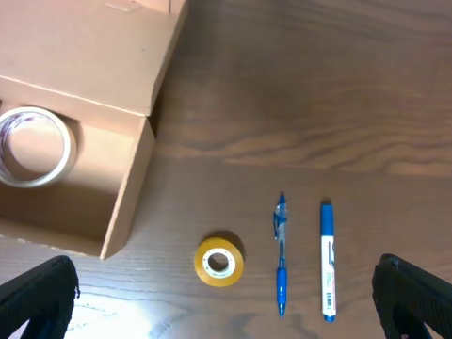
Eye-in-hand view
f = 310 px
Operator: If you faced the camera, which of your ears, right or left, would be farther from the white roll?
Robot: Left
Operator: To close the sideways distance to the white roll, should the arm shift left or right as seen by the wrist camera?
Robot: Left
